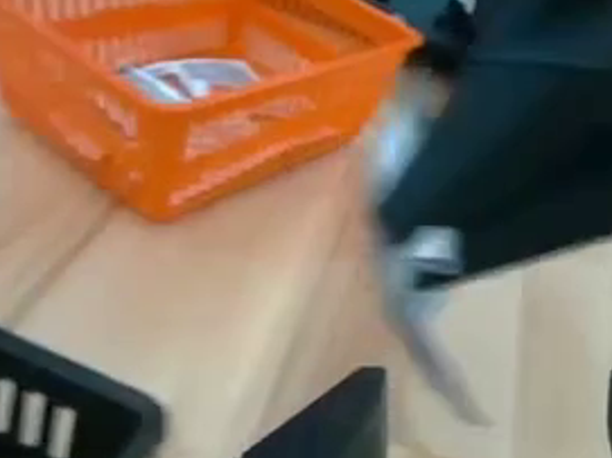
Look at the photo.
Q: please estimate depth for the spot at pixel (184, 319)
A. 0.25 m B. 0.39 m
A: A. 0.25 m
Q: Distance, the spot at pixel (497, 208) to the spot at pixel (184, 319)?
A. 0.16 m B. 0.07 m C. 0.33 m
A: A. 0.16 m
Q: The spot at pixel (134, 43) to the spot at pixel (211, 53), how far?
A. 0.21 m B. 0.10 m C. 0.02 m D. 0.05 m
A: D. 0.05 m
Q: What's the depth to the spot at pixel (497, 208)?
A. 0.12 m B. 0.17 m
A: A. 0.12 m
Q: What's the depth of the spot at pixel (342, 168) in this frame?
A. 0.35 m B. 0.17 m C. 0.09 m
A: A. 0.35 m
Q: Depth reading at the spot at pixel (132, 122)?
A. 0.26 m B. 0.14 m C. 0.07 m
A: A. 0.26 m
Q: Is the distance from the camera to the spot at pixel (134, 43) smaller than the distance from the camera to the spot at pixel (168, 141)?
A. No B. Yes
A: A. No
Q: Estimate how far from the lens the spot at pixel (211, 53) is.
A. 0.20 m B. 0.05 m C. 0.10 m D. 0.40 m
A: D. 0.40 m
